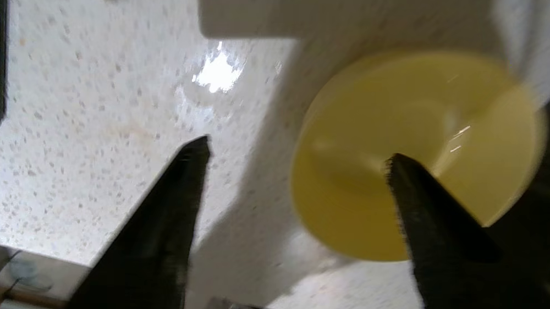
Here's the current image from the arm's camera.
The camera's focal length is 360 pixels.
At what distance from the camera does the point at 164,151 appear in inches? Round it.
9
Using depth, how far is the point at 274,31 from the point at 174,35 in inches? Round it.
2
Need the farther of the point at 394,285 and the point at 250,25 from the camera.
point at 394,285
Tell me the distance between the camera and the point at 484,82. Use inches. Round it.
7
Between the point at 164,151 and the point at 484,82, how far is it in inches? Round it.
7
Estimate the real-world distance between the point at 250,25 and the point at 394,285. Use inches. Round it.
10
Looking at this photo, what's the depth of the point at 525,115 in inches? Round it.
7
